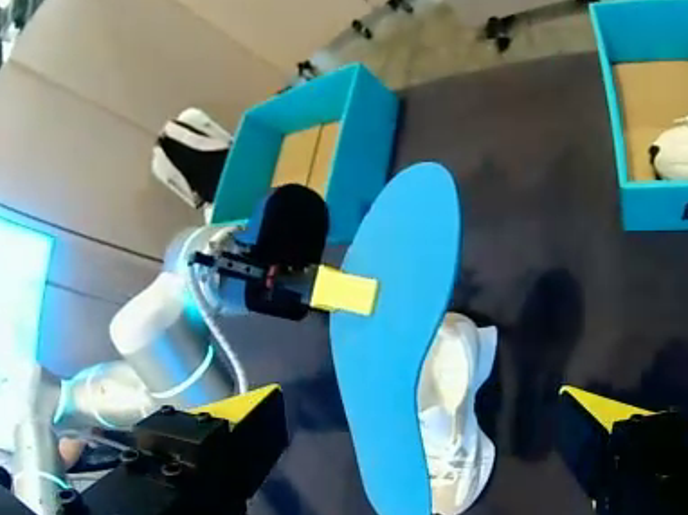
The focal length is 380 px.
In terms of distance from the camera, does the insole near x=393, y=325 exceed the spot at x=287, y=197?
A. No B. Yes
A. No
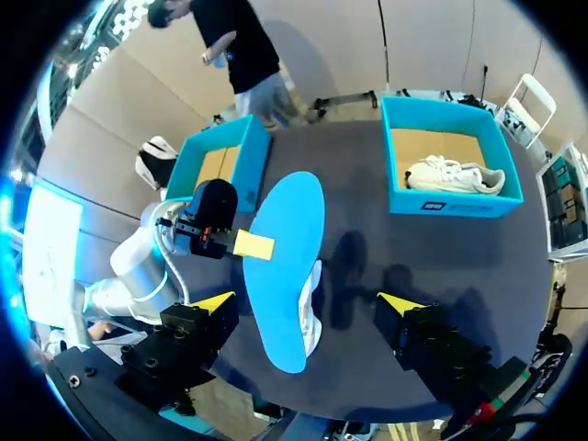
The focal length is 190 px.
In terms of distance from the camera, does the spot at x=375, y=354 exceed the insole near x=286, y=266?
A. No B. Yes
B. Yes
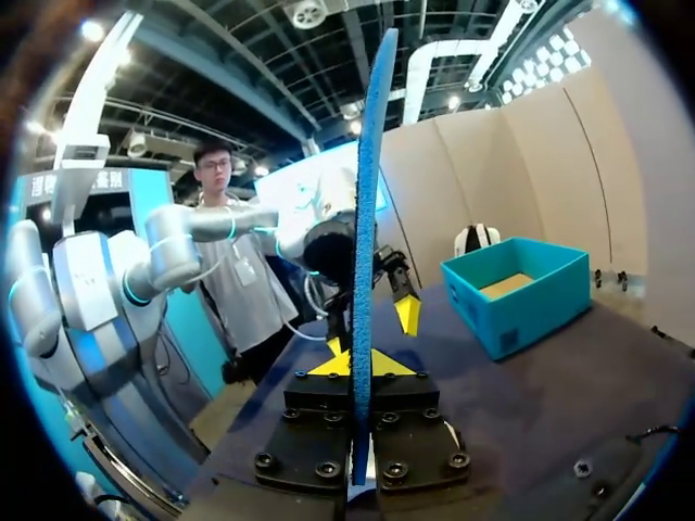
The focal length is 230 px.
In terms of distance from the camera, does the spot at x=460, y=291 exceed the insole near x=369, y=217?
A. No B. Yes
B. Yes
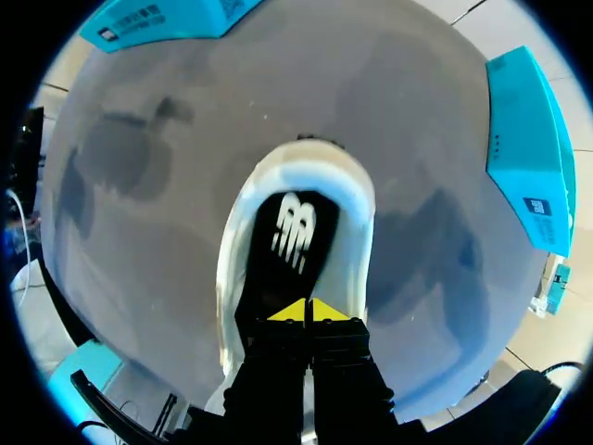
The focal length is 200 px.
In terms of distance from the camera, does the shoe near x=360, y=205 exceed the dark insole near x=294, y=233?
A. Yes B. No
B. No
